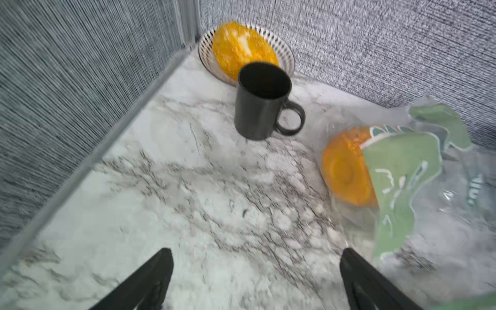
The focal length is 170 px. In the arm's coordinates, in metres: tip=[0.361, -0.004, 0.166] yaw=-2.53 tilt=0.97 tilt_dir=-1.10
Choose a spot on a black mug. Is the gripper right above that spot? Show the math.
Black mug: at (264, 83)
Where the gripper would land: (231, 256)
Error right in the picture ≈ 0.037 m
Error up in the picture ≈ 0.239 m
Picture right, in the arm's axes = (cos(yaw), sin(yaw)) = (cos(-2.53), sin(-2.53)) = (-0.819, -0.574)
Picture up, in the arm's axes = (-sin(yaw), cos(yaw)) = (0.574, -0.819)
Move = error right × picture right + error up × picture up = 0.037 × (-0.819, -0.574) + 0.239 × (0.574, -0.819) = (0.107, -0.217) m
Target = tip + move = (0.361, -0.004) + (0.107, -0.217) = (0.468, -0.221) m
Distance to move = √(0.107² + (-0.217)²) = 0.242 m
Lined up (within 0.02 m)? 0.242 ≥ 0.02, so no
